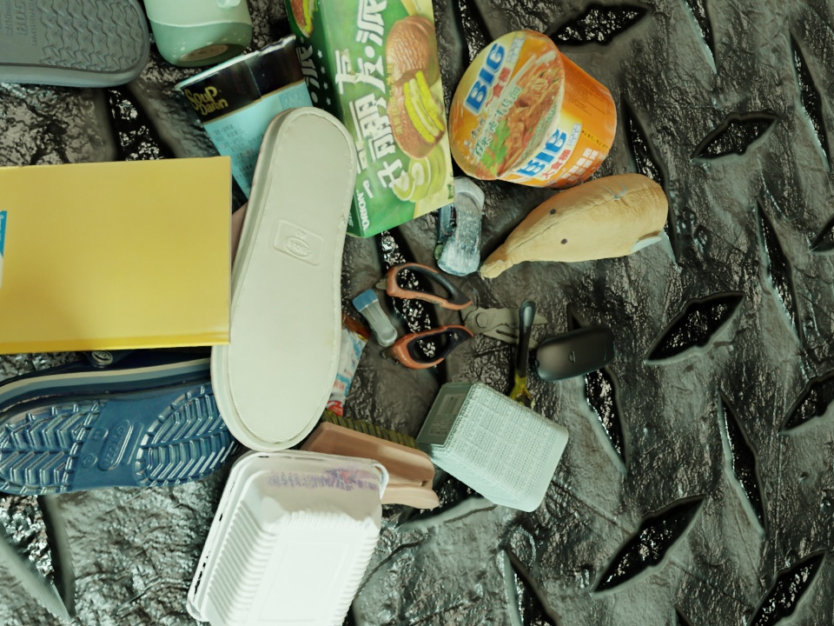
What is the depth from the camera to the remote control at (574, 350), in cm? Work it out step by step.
Opposite edges: (535, 363), (614, 343)
True span parallel to the image plane ≈ 9.2 cm
Span in pixels = √((614 − 535)² + (363 − 343)²) = 81 px
Focal length ≈ 800 px
Distance = focal length × true span ÷ span in pixels = 800 × 9.2 ÷ 81 = 90.9 cm
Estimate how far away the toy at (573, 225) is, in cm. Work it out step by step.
Opposite edges: (488, 256), (664, 227)
True span parallel to the image plane ≈ 18.6 cm
Span in pixels = √((664 − 488)² + (256 − 227)²) = 178 px
Distance = focal length × true span ÷ span in pixels = 800 × 18.6 ÷ 178 = 83.6 cm
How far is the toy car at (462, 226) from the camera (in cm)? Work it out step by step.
Opposite edges: (463, 176), (456, 276)
True span parallel to the image plane ≈ 10.3 cm
Span in pixels = √((463 − 456)² + (276 − 176)²) = 100 px
Distance = focal length × true span ÷ span in pixels = 800 × 10.3 ÷ 100 = 82.4 cm
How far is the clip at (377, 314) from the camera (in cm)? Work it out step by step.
Opposite edges: (360, 292), (393, 342)
True span parallel to the image plane ≈ 5.7 cm
Span in pixels = √((393 − 360)² + (342 − 292)²) = 60 px
Distance = focal length × true span ÷ span in pixels = 800 × 5.7 ÷ 60 = 76.0 cm
